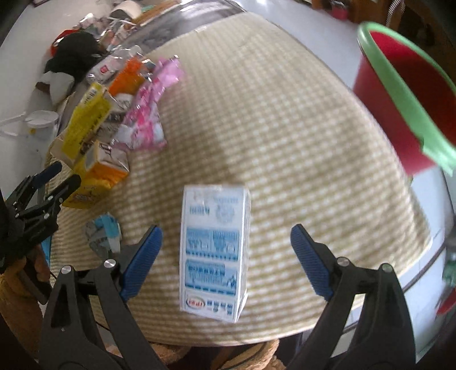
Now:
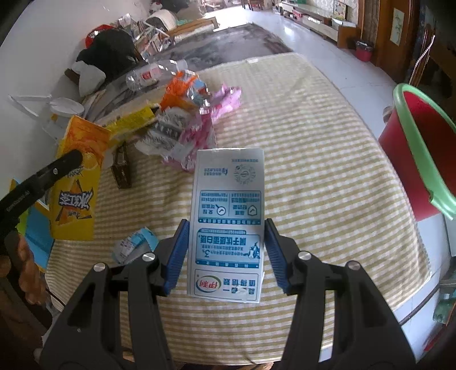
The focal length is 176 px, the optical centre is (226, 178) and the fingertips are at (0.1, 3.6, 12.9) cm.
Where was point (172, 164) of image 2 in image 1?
[120, 147]
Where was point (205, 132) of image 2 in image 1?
[148, 109]
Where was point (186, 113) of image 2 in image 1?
[131, 95]
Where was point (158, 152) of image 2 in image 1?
[109, 140]
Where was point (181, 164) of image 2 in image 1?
[127, 144]
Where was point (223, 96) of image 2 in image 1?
[161, 68]
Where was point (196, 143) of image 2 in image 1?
[139, 120]
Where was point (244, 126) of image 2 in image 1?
[188, 93]
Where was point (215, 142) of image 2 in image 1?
[159, 115]
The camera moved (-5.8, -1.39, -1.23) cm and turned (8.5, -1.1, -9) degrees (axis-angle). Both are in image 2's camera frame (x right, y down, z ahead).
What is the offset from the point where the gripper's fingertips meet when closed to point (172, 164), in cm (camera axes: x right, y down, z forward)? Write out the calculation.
Same point in image 1: (120, 147)
Lens distortion: too large to triangulate
Estimated depth ≈ 20.5 cm
Right of the camera ≈ -6.5 cm
Down from the camera ≈ -1.6 cm
From the fingertips = (right, down, depth) - fingertips = (-6.5, -1.6, 20.5) - (0.1, 3.6, 12.9) = (-6.6, -5.2, 7.6) cm
Between the fingers? no
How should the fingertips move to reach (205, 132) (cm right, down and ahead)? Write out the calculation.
Same point in image 1: (148, 109)
Lens distortion: too large to triangulate
Estimated depth ≈ 22.6 cm
Right of the camera ≈ -2.9 cm
Down from the camera ≈ -6.0 cm
From the fingertips = (right, down, depth) - fingertips = (-2.9, -6.0, 22.6) - (0.1, 3.6, 12.9) = (-3.0, -9.6, 9.7) cm
Between the fingers? no
